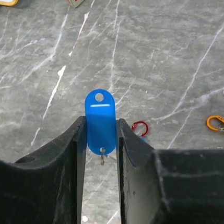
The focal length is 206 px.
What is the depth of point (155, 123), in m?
0.301
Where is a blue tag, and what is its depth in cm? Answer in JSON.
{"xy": [100, 110], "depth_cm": 14.8}
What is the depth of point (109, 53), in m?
0.352
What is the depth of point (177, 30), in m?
0.346
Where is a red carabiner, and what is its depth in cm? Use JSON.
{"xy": [140, 128], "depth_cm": 30.2}
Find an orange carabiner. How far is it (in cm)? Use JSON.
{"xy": [214, 121], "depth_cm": 28.8}
